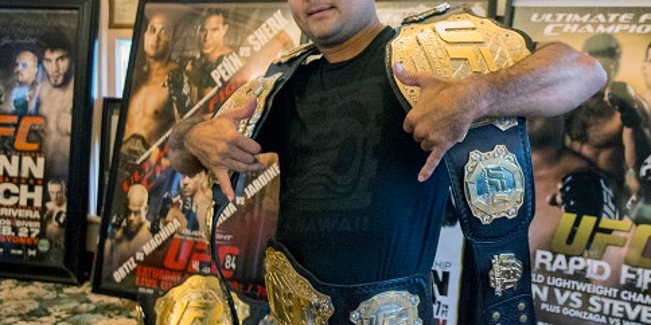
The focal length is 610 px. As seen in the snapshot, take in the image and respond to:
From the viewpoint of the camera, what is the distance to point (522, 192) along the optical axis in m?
0.90

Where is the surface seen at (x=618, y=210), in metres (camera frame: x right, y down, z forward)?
(0.71, 0.12, 1.45)

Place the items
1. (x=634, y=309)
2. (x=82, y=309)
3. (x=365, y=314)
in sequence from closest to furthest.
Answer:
(x=365, y=314)
(x=634, y=309)
(x=82, y=309)

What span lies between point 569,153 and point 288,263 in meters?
0.83

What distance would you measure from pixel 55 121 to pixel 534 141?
1.69m

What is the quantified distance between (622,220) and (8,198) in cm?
208

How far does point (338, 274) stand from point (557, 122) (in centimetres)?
81

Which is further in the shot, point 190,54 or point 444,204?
point 190,54

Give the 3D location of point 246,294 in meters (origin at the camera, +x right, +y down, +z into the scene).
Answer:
(-0.23, 0.39, 1.83)

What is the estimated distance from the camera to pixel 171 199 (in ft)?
6.85

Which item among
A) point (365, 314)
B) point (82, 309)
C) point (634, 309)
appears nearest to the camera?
point (365, 314)

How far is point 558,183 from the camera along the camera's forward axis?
5.02ft

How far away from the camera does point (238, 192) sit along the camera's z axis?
6.42 feet

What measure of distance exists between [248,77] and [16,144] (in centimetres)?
96

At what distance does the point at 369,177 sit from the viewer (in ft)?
3.37

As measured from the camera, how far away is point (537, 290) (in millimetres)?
1544

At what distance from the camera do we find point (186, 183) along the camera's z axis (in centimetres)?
207

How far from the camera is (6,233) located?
7.57 feet

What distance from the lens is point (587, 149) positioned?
4.92ft

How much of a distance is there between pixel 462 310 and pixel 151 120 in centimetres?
122

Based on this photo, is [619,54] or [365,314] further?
[619,54]

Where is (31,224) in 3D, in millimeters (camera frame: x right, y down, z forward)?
(-1073, 228, 2287)

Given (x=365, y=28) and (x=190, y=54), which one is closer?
(x=365, y=28)
